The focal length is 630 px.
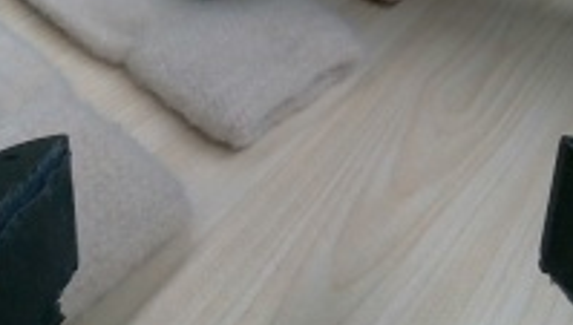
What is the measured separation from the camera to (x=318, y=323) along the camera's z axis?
171 millimetres

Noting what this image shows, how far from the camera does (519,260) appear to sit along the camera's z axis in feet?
0.662

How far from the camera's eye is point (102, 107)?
7.86 inches

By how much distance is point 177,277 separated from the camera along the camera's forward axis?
0.169m

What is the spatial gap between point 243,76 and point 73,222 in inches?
4.45

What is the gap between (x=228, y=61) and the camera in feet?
0.675

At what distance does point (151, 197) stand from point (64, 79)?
0.053 m

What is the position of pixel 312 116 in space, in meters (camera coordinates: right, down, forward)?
(0.009, -0.016, 0.220)

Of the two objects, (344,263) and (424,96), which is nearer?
(344,263)

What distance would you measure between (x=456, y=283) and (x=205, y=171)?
0.271ft

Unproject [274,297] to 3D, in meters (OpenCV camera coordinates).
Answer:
(-0.003, 0.037, 0.173)

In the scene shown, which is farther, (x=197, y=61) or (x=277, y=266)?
(x=197, y=61)

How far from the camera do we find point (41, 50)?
0.209 m

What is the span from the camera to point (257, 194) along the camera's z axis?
193 mm

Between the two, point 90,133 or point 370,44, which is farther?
point 370,44

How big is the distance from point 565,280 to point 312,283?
9.2 centimetres

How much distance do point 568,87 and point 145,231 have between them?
194 mm

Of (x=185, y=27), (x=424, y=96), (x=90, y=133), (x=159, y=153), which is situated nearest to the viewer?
(x=90, y=133)

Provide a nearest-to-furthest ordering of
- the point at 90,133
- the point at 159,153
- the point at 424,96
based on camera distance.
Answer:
the point at 90,133 < the point at 159,153 < the point at 424,96

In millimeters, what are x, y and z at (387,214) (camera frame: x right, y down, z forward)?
(32, 16, 201)

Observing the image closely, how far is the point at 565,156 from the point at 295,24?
0.492ft

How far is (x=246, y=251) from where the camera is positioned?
7.08 inches

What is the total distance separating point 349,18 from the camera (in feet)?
0.858
